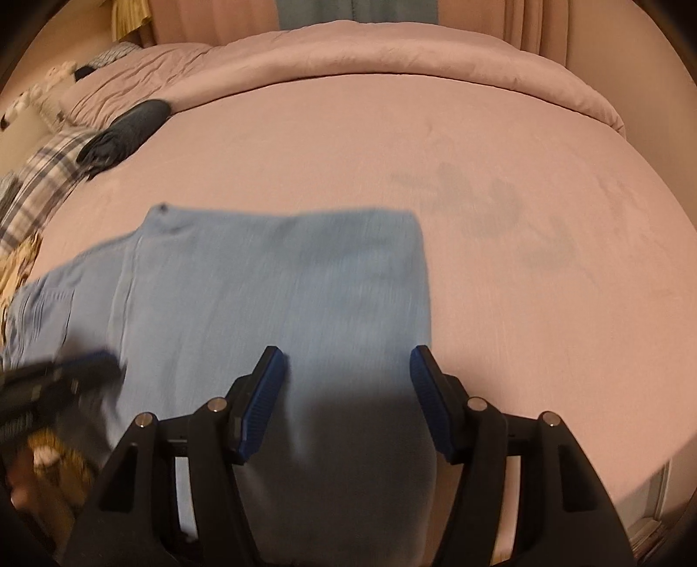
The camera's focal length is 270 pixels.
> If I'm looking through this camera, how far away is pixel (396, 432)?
95 mm or so.
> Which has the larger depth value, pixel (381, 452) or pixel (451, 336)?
Pixel (451, 336) sits farther back.
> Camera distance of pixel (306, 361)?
It's roughly 116 mm from the lens.
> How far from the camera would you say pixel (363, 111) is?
The camera is 300 mm from pixel (363, 111).
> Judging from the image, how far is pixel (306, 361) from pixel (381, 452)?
51 mm
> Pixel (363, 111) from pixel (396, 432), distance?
354 mm
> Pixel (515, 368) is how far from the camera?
Roughly 111 mm.
